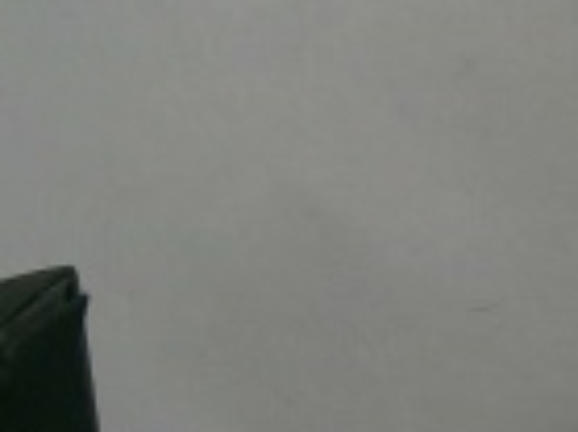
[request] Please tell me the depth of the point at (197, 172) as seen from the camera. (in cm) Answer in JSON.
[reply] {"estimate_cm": 18.3}
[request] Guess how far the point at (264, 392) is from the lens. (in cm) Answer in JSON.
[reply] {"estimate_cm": 15.8}
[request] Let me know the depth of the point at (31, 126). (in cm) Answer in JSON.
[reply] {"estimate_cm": 19.8}
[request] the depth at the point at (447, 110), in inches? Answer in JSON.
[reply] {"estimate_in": 6.9}
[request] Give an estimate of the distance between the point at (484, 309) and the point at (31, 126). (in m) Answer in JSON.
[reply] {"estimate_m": 0.102}
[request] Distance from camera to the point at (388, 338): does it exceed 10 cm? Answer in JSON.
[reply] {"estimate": true}
